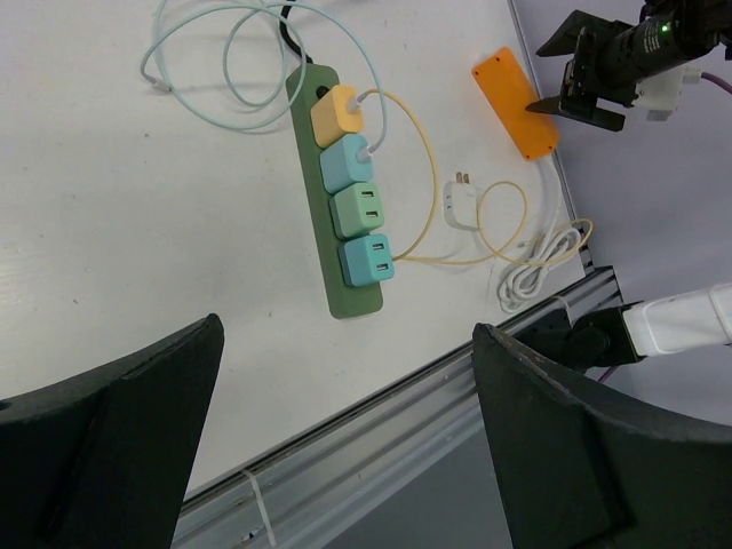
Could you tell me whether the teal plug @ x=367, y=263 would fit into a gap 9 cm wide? yes
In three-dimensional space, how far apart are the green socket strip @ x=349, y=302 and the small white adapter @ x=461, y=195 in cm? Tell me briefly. The distance from the green socket strip @ x=349, y=302 to the small white adapter @ x=461, y=195 is 22.7 cm.
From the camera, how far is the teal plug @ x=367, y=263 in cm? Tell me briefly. In camera coordinates, the teal plug @ x=367, y=263 has a depth of 38.2 cm.
